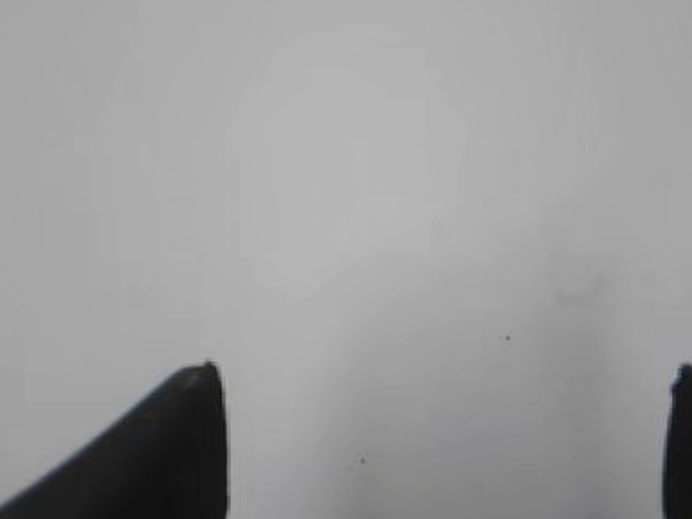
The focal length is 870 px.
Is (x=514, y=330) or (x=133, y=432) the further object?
(x=514, y=330)

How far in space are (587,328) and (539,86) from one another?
8.3cm

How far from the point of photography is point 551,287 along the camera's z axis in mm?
289

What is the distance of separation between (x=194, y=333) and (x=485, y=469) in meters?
0.107

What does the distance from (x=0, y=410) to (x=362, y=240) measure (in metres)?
0.133

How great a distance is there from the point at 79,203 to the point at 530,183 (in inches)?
6.08

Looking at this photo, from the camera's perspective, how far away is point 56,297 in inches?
12.25

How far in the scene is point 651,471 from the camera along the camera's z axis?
0.924 ft

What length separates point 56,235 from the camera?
1.025ft

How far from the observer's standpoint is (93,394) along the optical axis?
30.8 centimetres

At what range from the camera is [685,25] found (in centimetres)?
28.7

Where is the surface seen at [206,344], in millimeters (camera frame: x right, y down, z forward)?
(-46, 28, 303)

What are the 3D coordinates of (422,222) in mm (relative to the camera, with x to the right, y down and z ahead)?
(26, -12, 295)

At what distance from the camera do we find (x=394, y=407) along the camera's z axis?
29.4 cm

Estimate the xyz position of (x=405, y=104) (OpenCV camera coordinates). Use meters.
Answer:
(0.020, -0.053, 0.299)

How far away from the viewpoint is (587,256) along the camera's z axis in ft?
0.943

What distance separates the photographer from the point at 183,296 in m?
0.305

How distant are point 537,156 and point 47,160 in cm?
16.9

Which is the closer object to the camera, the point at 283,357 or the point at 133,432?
the point at 133,432
